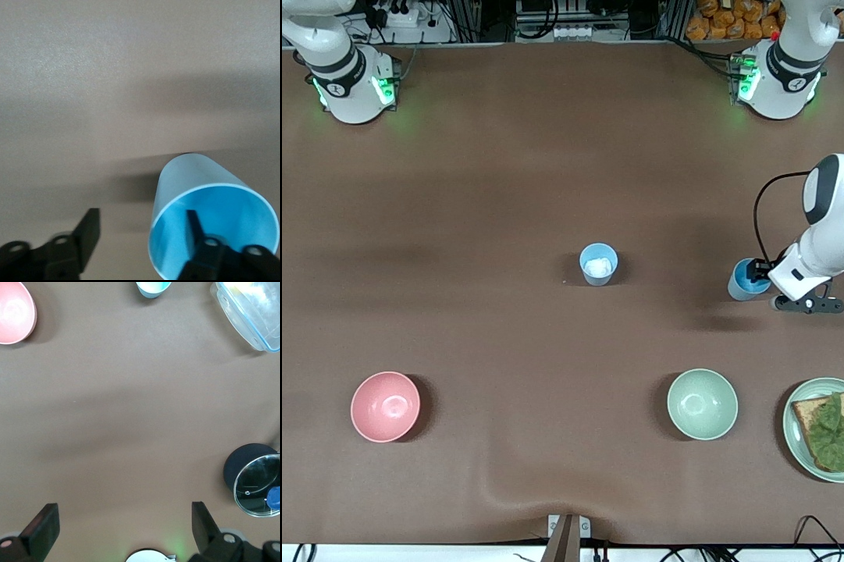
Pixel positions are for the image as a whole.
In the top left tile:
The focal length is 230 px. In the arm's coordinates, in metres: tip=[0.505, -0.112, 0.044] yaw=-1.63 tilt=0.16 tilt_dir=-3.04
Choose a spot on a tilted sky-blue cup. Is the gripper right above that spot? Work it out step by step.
Tilted sky-blue cup: at (213, 218)
Spot straight below the gripper: (144, 195)
Error right in the image ≈ 0.059 m
Error up in the image ≈ -0.011 m
Image right, in the arm's axes = (cos(yaw), sin(yaw)) = (cos(-1.63), sin(-1.63)) = (-0.059, -0.998)
Image up, in the arm's axes = (-sin(yaw), cos(yaw)) = (0.998, -0.059)
Move = error right × image right + error up × image up = 0.059 × (-0.059, -0.998) + (-0.011) × (0.998, -0.059) = (-0.014, -0.058) m
Target = tip + move = (0.505, -0.112) + (-0.014, -0.058) = (0.491, -0.170) m
Length of the move = √((-0.014)² + (-0.058)²) = 0.060 m
Lined up (within 0.02 m)? 0.060 ≥ 0.02, so no
